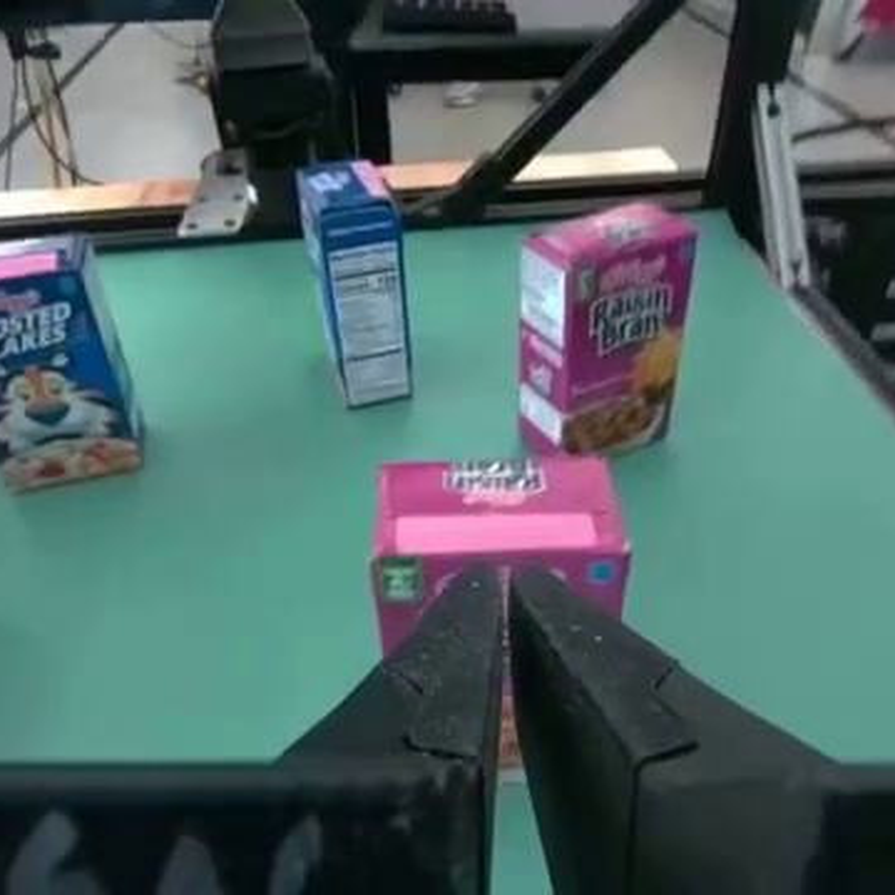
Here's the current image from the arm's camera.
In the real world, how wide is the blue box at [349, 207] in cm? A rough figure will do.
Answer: 4
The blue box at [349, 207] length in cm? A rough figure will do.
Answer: 13
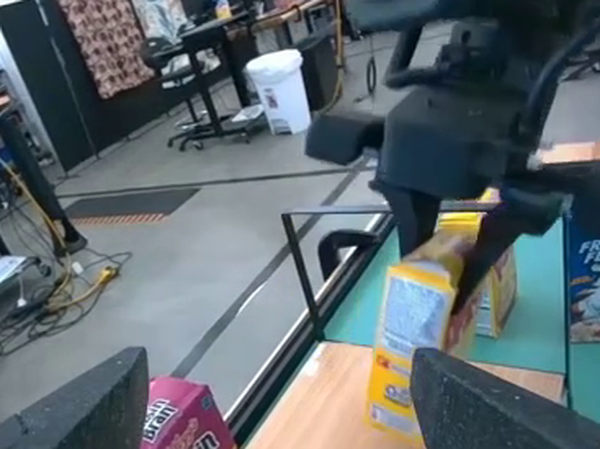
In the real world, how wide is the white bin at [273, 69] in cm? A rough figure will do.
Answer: 37
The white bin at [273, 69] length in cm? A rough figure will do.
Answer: 61
